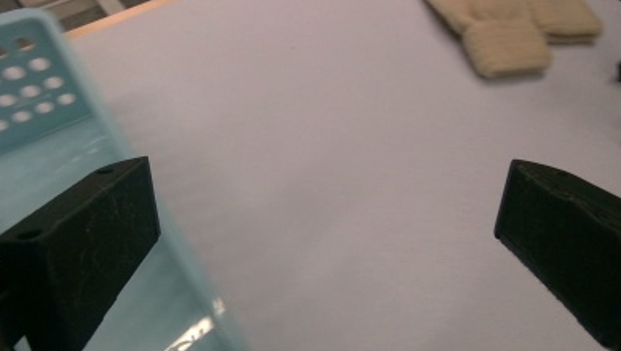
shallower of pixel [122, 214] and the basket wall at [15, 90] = pixel [122, 214]
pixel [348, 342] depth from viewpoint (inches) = 7.9
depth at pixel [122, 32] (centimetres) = 32.0
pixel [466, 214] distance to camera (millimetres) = 250
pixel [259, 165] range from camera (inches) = 10.1
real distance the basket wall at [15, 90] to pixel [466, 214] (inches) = 12.6
